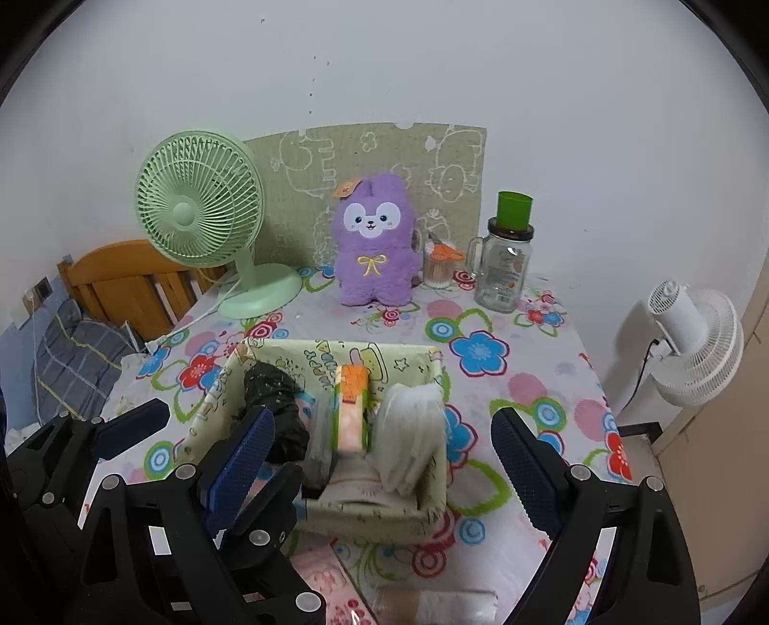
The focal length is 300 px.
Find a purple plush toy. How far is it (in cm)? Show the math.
Pixel: (378, 263)
Edge pixels: (336, 241), (411, 238)
Size in pixels = √((411 − 336)² + (241 − 238)²) = 75 px
Real size ≈ 12.0 cm
Distance = focal length × real size ÷ size in pixels = 300 × 12.0 ÷ 75 = 48.0 cm
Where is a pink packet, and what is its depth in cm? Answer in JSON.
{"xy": [318, 567], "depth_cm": 18.5}
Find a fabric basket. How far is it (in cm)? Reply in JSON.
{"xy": [311, 363], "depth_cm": 27.8}
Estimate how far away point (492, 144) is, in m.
0.410
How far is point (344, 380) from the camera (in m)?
0.238
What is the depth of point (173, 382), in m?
0.359
